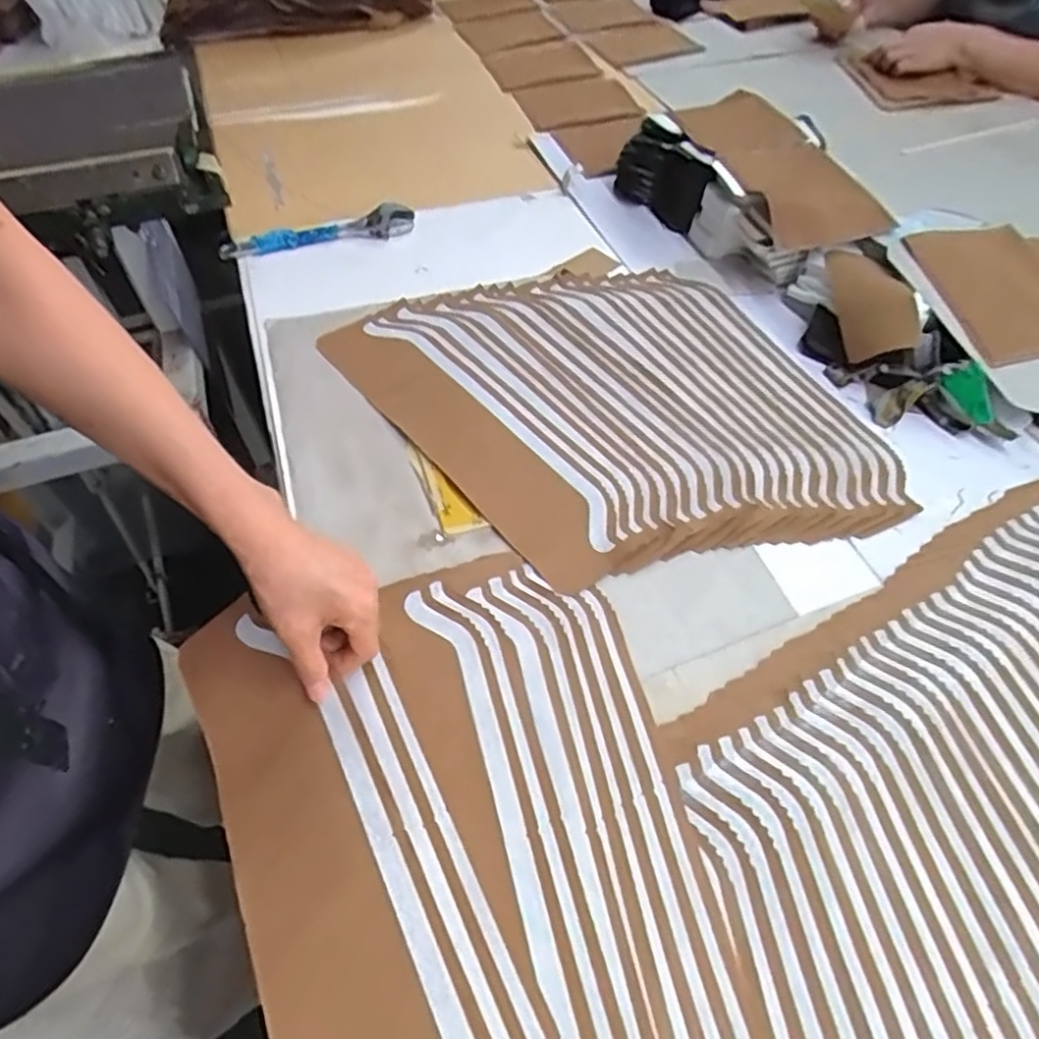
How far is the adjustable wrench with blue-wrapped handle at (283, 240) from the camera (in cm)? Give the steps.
Edge pixels: (222, 259), (414, 211)
True size ≈ 24.9 cm
Size in the image = √((414 - 222)² + (259 - 211)²) = 198 px
Focal length ≈ 680 px
Depth = focal length × true size / size in the image = 680 × 24.9 / 198 = 85.5 cm
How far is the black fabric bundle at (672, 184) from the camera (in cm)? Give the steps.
Edge pixels: (620, 151), (703, 196)
True size ≈ 12.0 cm
Size in the image = √((703 - 620)² + (196 - 151)²) = 94 px
Depth = focal length × true size / size in the image = 680 × 12.0 / 94 = 86.8 cm
